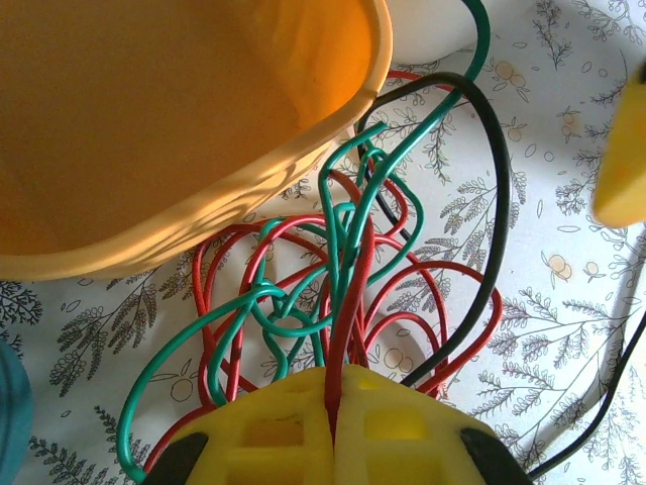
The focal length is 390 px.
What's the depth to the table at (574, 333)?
approx. 18.9 centimeters
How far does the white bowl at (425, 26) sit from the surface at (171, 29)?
approx. 12.2 centimeters
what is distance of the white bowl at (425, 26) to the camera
approx. 17.6 centimeters
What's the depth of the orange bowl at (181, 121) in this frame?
approx. 17.9 centimeters
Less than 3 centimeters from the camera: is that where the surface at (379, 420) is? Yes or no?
no
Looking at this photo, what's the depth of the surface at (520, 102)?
approx. 22.2 centimeters
